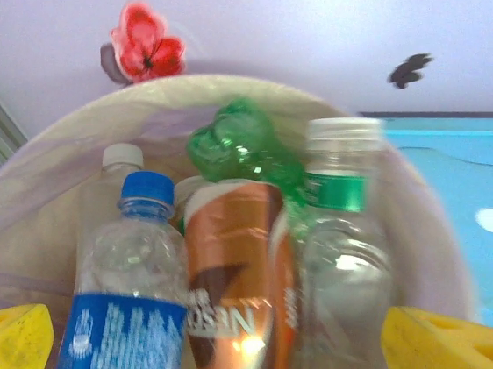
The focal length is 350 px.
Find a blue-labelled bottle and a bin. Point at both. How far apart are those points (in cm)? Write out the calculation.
Blue-labelled bottle: at (119, 356), depth ≈ 13.9 cm
Bin: at (8, 255), depth ≈ 21.9 cm
Offset across the image ≈ 9.7 cm
Depth offset = 21.9 - 13.9 = 8.0 cm
Distance = √(offset across the image² + depth offset²) = √(9.7² + 8.0²) = 12.6 cm
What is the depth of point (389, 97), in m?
0.373
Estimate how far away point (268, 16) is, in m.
0.302
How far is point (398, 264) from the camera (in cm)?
16.8
